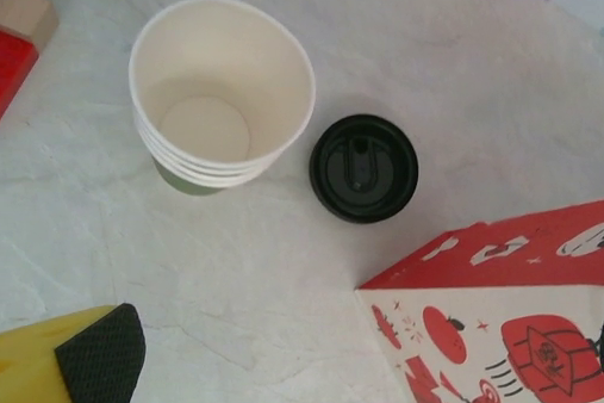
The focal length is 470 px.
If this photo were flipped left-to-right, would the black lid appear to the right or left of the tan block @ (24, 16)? left
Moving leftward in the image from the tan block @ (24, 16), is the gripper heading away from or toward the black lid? away from
